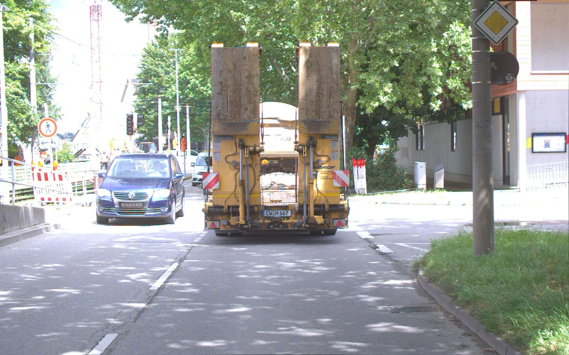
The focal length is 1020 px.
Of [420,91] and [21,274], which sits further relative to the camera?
[420,91]

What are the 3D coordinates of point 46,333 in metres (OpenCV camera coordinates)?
(-2.05, 1.39, 8.84)

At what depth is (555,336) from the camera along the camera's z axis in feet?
23.8

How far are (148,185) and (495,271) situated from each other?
13.9 meters

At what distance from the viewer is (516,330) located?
308 inches

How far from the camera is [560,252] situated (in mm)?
12543

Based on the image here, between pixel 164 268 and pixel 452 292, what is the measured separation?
16.3ft

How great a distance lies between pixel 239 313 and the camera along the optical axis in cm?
1008

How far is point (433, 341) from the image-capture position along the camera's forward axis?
8.54 metres

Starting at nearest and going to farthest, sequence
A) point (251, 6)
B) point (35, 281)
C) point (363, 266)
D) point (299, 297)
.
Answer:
point (299, 297) < point (35, 281) < point (363, 266) < point (251, 6)

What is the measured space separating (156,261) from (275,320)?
5687 millimetres

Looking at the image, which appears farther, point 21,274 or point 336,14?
point 336,14

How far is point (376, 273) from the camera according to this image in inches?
531

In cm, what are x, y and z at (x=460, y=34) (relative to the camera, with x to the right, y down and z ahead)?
(591, -460, 3373)

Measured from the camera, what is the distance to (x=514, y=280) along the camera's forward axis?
977 cm

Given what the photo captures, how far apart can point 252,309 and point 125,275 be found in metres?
3.44

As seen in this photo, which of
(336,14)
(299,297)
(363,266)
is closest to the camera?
(299,297)

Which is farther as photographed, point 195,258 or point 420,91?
point 420,91

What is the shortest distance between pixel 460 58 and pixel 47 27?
32276mm

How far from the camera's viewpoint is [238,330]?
9091 mm

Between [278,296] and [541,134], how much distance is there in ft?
97.5

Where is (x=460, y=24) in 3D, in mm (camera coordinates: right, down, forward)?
(5952, -4947, 33870)

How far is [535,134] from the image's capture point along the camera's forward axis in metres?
39.1
